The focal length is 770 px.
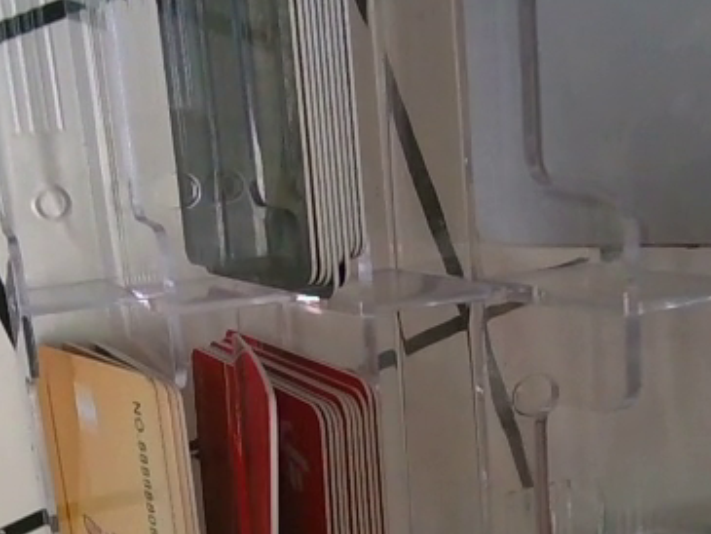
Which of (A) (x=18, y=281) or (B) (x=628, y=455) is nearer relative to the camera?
(A) (x=18, y=281)

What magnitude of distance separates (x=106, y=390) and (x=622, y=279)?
0.443 ft

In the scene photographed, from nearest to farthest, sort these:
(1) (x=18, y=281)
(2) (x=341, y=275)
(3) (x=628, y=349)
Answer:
1. (2) (x=341, y=275)
2. (1) (x=18, y=281)
3. (3) (x=628, y=349)

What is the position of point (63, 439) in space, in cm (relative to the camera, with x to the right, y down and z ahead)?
(-6.0, 3.5, 15.0)

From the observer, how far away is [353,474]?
10.1 centimetres

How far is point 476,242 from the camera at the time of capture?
0.632ft

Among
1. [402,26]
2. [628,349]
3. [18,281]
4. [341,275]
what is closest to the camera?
[341,275]

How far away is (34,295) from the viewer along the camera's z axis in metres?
0.16

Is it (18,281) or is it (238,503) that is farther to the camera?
(18,281)

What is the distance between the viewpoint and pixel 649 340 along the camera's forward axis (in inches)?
8.34

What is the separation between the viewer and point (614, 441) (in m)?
0.21

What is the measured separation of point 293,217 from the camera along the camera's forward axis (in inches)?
3.97

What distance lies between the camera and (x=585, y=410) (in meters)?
0.21

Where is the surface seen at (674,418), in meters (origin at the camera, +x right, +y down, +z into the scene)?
(0.086, 0.041, 0.217)

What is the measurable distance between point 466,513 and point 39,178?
132mm

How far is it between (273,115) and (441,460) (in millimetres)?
120

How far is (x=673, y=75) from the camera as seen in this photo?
9.3cm

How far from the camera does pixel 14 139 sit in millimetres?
155

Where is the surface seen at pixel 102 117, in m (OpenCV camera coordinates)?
(-0.053, -0.031, 0.159)

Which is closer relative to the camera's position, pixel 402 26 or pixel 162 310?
pixel 162 310

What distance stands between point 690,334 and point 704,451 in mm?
34

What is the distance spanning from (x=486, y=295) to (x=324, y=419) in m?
0.10

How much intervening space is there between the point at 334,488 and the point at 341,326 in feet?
0.26
